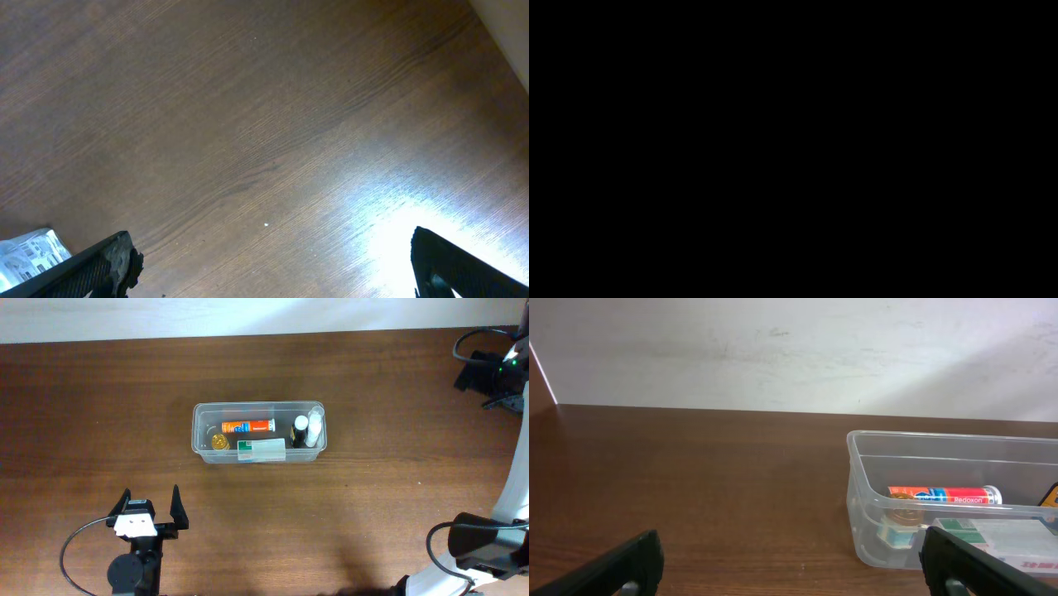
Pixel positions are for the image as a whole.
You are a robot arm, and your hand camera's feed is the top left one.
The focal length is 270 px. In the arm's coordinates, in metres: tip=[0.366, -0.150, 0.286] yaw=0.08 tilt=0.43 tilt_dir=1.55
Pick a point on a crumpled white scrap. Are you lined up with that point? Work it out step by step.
Crumpled white scrap: at (30, 253)
Spot straight below the gripper: (253, 173)
Offset right in the image ≈ -0.265 m
Offset up in the image ≈ -0.089 m
Image right, in the arm's axes = (cos(yaw), sin(yaw)) = (cos(0.08), sin(0.08)) = (0.997, 0.080)
Image up, in the arm's axes = (-sin(yaw), cos(yaw)) = (-0.080, 0.997)
Move = offset right · image right + offset up · image up = -0.265 · (0.997, 0.080) + (-0.089) · (-0.080, 0.997) = (-0.257, -0.110) m
New position = tip + move = (0.366, -0.150) + (-0.257, -0.110) = (0.109, -0.260) m
Length of the move = √((-0.257)² + (-0.110)²) = 0.280 m
Lined up (within 0.02 m)? 0.280 ≥ 0.02, so no
